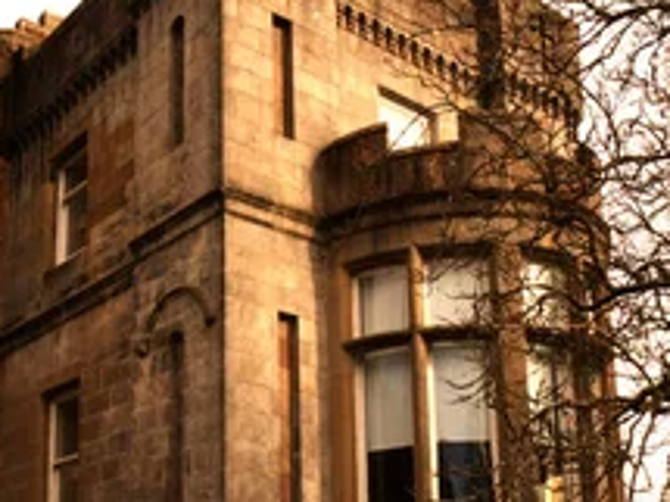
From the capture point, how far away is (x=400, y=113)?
1462 cm

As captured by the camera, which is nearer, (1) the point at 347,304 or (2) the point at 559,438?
(2) the point at 559,438

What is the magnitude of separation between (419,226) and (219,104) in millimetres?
2564

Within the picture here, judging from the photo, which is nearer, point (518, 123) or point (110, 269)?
point (518, 123)

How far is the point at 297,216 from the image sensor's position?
12058 mm

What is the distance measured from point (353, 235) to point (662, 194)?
5.79 meters

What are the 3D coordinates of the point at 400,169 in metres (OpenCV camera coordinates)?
(0.67, -0.86, 11.91)

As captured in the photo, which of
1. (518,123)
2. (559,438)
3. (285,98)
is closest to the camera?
(559,438)

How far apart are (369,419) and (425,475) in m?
1.03

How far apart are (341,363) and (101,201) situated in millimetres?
4258

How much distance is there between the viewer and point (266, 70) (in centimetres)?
1232

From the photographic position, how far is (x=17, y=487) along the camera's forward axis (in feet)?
46.2

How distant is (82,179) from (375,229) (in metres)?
5.22

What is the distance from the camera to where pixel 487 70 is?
6.88 meters

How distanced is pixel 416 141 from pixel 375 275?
3.00 m

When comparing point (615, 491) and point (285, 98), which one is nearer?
point (615, 491)

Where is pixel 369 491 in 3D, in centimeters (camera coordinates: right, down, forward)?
(36, 258, 1131)

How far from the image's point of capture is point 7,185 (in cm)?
1637

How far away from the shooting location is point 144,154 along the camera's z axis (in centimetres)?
1308

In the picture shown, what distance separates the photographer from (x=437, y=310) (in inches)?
458

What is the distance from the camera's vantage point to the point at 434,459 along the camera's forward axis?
11.0 meters

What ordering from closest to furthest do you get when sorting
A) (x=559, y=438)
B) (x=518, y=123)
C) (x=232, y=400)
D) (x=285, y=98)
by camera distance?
(x=559, y=438) → (x=518, y=123) → (x=232, y=400) → (x=285, y=98)

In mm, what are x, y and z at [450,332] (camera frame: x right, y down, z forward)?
(1149, 848, 11062)
